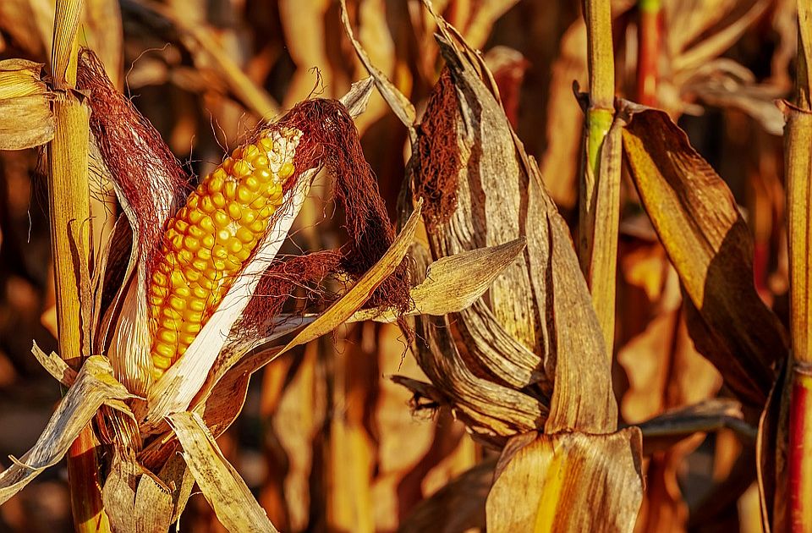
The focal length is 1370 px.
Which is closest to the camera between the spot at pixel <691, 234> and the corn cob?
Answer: corn cob
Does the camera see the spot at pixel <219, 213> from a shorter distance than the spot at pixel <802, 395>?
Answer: Yes
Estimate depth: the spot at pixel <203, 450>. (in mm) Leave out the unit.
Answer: 757
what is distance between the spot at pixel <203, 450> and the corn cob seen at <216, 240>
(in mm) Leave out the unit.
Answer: 116
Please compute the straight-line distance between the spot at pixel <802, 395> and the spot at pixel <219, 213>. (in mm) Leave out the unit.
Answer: 422
